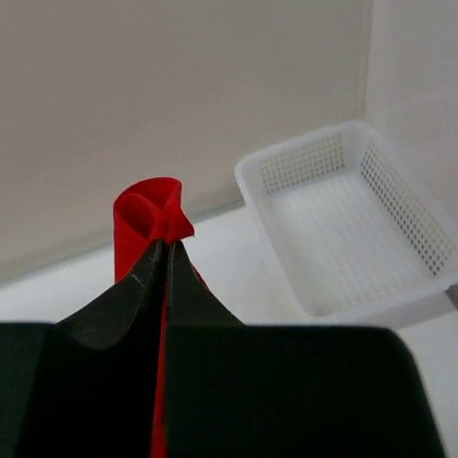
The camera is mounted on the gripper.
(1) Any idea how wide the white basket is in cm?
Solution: About 27.0cm, judging by the image.
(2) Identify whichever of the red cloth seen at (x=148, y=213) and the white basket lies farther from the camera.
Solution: The farther one is the white basket.
